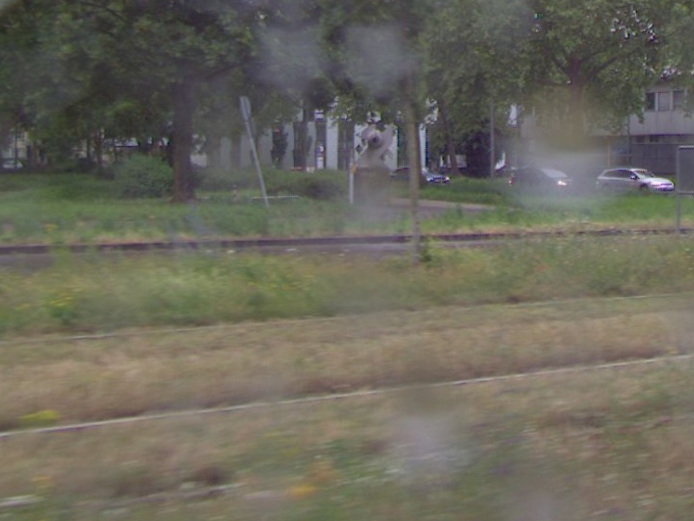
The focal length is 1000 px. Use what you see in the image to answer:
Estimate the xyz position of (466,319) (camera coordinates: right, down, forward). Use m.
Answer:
(1.02, 0.47, 8.50)

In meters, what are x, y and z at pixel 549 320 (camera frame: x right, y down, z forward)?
(1.76, 0.50, 8.60)

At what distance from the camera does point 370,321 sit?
9078mm

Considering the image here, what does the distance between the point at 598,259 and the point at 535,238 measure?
1340 mm

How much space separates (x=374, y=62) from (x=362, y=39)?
0.44 metres

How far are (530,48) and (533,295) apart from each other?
1308 inches

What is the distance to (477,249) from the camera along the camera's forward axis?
12086mm

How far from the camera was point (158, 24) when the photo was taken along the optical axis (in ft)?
88.1

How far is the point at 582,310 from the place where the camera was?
29.2 feet

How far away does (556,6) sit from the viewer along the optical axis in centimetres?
3924

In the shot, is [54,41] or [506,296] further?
[54,41]

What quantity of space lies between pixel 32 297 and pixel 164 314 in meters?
1.29

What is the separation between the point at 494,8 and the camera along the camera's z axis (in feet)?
132

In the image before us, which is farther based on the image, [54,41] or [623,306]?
[54,41]

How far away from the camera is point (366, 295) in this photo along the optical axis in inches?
421

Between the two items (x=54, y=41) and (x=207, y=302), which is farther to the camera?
(x=54, y=41)

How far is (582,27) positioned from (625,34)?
1.84m

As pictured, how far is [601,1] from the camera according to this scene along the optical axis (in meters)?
39.3

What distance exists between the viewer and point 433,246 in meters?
13.4

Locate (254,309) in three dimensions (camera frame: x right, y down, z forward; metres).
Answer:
(-0.87, 0.45, 10.05)

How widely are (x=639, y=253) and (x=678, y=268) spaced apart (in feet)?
3.40

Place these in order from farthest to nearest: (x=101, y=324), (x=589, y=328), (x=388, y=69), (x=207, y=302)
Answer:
(x=388, y=69), (x=207, y=302), (x=101, y=324), (x=589, y=328)

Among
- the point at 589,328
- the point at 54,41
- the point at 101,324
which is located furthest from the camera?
the point at 54,41
